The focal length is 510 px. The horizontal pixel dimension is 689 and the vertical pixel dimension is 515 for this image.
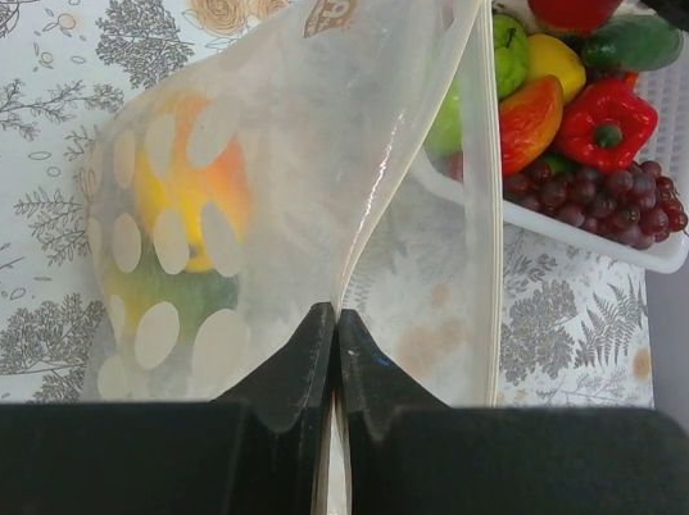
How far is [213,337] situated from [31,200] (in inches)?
7.24

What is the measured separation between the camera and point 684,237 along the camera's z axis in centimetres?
47.1

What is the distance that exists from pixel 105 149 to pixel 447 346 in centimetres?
32.2

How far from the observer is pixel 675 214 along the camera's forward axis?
0.45 metres

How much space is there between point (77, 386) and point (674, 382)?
0.70m

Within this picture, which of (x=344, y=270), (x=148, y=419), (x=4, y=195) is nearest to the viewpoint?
(x=148, y=419)

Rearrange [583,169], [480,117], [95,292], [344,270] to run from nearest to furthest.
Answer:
[344,270] < [480,117] < [95,292] < [583,169]

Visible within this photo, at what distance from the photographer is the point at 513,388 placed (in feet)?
1.67

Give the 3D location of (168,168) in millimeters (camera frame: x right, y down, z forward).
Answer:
(-75, -38, 214)

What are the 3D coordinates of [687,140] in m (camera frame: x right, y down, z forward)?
(0.332, -0.114, 0.485)

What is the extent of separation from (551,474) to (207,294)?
17.3 cm

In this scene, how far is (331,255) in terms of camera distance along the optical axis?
0.15 meters

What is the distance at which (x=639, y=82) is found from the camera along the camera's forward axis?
518 millimetres

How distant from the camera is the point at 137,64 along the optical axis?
31.9cm

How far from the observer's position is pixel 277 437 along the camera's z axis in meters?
0.04

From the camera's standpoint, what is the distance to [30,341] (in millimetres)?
291

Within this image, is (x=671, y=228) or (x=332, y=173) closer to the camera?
(x=332, y=173)

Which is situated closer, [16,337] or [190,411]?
[190,411]

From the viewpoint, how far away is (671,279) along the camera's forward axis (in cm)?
64.4

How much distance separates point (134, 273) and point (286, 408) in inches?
7.59

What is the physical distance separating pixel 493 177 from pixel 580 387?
48.3 centimetres

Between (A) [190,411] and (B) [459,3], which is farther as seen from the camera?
(B) [459,3]

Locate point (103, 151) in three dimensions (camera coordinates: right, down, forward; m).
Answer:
(-0.141, -0.062, 0.290)
